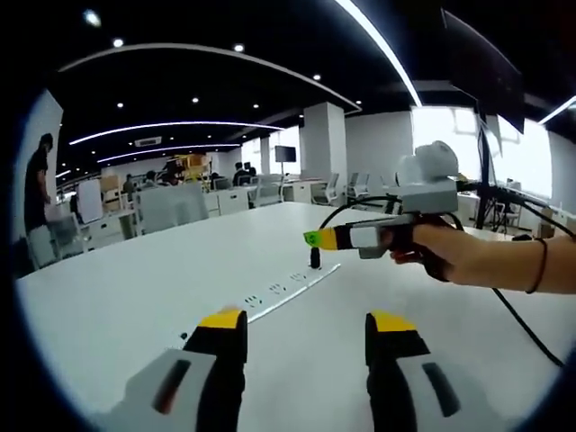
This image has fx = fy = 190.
[request] In this photo, does the point at <360, 270> lie less than 0.6 metres from the point the shot was taken from?
[A] Yes
[B] No
[reply] [A] Yes
[request] For this image, determine the depth of the point at <273, 245>.
[A] 1.73 metres
[B] 0.22 metres
[C] 0.44 metres
[D] 0.87 metres
[reply] [C] 0.44 metres
[request] distance the point at <196, 200> and the point at <242, 148>
[A] 28.19 metres
[B] 16.14 metres
[C] 9.24 metres
[D] 5.29 metres
[reply] [D] 5.29 metres
[request] The point at <242, 148> is how far from the camera?
[A] 3.87 metres
[B] 8.44 metres
[C] 5.72 metres
[D] 12.45 metres
[reply] [C] 5.72 metres
